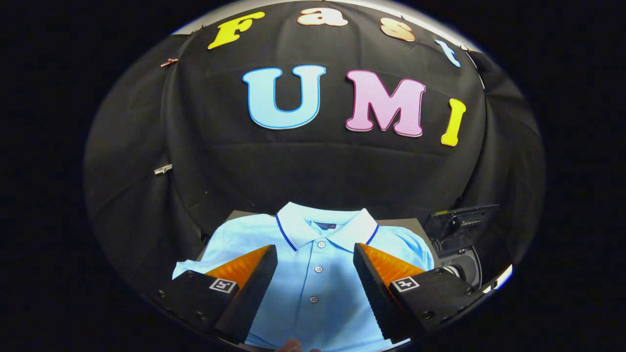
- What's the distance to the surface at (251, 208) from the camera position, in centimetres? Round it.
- Relative to the camera, the surface at (251, 208) sits at a depth of 81 centimeters.
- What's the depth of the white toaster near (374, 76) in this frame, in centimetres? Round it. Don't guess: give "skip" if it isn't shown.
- skip
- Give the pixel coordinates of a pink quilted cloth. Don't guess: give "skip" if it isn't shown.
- skip
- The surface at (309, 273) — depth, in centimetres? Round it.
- The z-distance from the camera to the surface at (309, 273) is 15 centimeters.
